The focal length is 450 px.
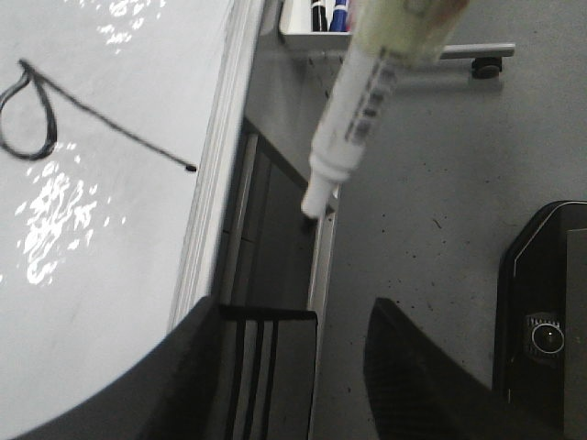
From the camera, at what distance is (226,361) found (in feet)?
1.214

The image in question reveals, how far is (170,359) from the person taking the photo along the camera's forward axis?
0.082 meters

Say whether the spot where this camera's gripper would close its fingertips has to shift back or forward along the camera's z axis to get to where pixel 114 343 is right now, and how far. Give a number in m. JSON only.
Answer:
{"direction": "forward", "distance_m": 0.119}

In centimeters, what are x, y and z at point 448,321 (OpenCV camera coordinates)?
(33.3, 26.0, 98.6)

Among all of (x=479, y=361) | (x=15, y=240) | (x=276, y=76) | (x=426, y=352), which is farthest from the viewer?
(x=479, y=361)

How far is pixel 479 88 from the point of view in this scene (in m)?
1.103

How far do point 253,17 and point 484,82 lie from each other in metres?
0.956

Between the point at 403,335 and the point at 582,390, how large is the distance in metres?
0.747

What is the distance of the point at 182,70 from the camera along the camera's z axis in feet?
0.886

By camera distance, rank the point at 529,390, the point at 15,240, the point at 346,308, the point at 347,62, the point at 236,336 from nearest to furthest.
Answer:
the point at 347,62, the point at 15,240, the point at 236,336, the point at 529,390, the point at 346,308

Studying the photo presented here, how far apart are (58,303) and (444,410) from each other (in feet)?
0.682

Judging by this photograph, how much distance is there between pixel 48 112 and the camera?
22.9cm

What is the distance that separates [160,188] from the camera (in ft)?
0.840

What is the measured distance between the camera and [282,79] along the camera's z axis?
18.56 inches

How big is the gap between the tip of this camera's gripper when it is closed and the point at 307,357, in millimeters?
490

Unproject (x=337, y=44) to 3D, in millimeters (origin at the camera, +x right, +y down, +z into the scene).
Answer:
(43, -156, 449)

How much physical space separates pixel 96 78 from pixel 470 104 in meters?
1.021

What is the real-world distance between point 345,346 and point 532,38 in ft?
2.803

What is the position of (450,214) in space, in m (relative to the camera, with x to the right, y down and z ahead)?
(0.360, 0.029, 1.044)

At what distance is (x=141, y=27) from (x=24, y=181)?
0.107m

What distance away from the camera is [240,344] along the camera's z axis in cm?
39.1

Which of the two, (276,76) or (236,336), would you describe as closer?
(236,336)

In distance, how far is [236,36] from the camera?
290 millimetres

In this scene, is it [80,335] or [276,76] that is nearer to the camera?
[80,335]

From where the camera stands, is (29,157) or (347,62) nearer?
(347,62)

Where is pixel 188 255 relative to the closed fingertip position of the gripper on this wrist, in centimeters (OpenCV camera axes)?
(-6.0, -0.2, 14.3)

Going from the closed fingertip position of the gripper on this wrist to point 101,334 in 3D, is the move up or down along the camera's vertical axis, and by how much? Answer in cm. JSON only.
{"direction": "down", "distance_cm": 3.4}
